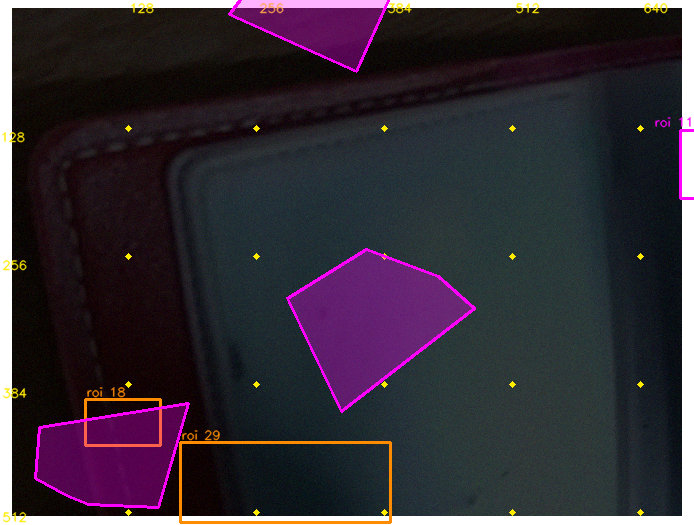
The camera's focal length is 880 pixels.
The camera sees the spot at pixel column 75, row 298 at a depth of 3.3 in.
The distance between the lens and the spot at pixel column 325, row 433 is 3.9 in.
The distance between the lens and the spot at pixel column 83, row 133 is 3.3 in.
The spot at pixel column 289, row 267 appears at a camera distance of 3.7 in.
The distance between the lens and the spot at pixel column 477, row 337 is 4.3 in.
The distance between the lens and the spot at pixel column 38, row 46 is 3.4 in.
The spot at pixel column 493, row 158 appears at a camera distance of 4.1 in.
